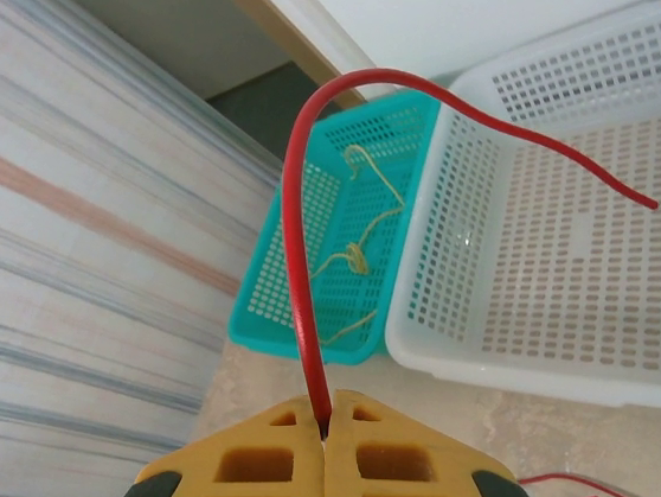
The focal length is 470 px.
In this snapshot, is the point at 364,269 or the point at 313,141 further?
the point at 313,141

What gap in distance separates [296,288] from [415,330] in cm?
39.0

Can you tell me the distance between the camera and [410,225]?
0.488 meters

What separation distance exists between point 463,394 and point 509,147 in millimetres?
296

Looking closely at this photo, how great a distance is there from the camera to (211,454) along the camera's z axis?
6.8cm

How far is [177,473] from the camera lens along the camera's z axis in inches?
2.50

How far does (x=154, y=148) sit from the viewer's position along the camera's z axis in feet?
2.592

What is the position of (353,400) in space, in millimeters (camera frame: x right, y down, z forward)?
(4, 28, 88)

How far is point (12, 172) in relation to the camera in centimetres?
64.7

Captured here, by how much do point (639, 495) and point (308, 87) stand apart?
267.3cm

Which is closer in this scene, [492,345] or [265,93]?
[492,345]

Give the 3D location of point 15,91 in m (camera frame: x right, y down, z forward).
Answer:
(-0.445, -0.221, 0.648)

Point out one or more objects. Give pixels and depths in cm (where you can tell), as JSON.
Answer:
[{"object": "white basket", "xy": [447, 262], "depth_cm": 49.8}, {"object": "red strand", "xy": [294, 262]}]

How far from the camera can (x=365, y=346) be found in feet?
1.497

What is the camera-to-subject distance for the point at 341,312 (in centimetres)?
64.4

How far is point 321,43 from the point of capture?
2.282ft

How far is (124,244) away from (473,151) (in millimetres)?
555

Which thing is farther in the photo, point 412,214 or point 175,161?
point 175,161
